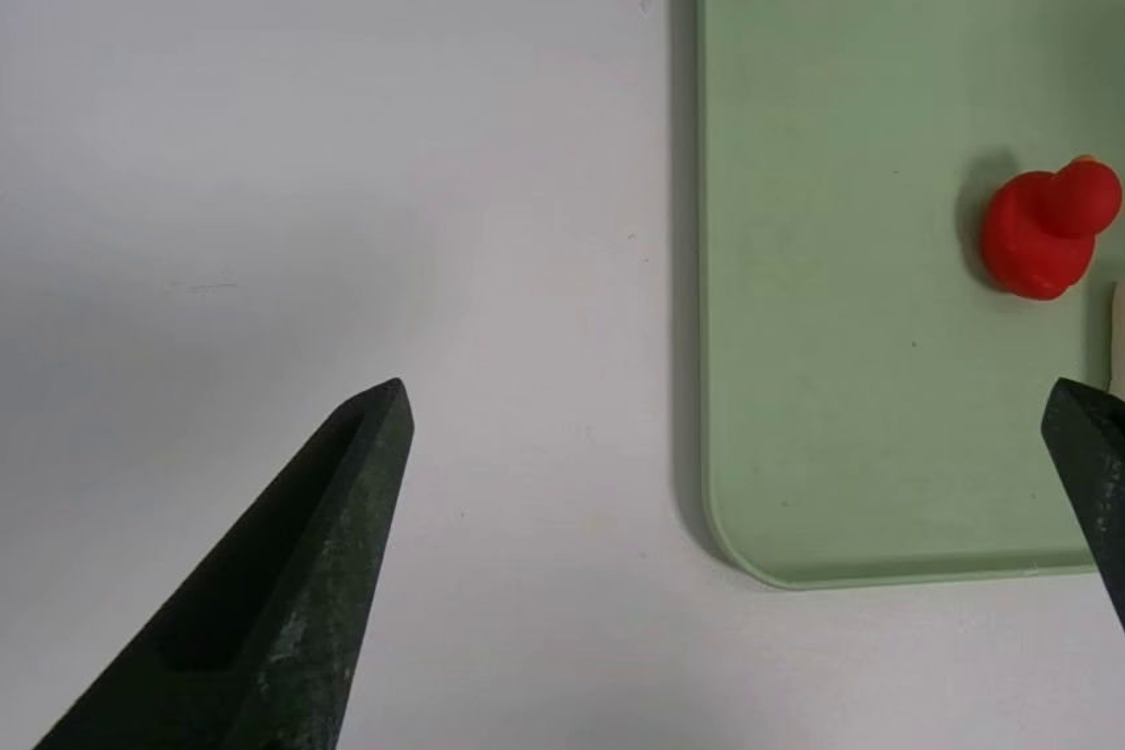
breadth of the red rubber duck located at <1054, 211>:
4 centimeters
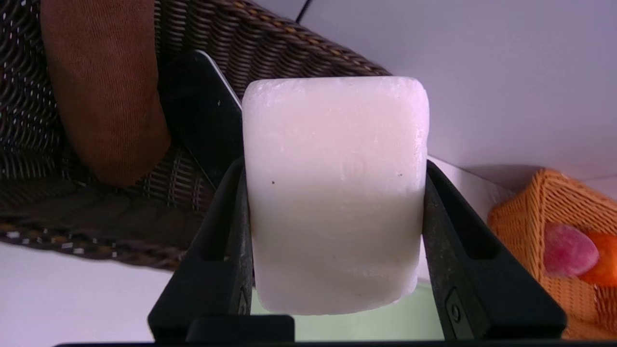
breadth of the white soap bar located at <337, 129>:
6 centimeters
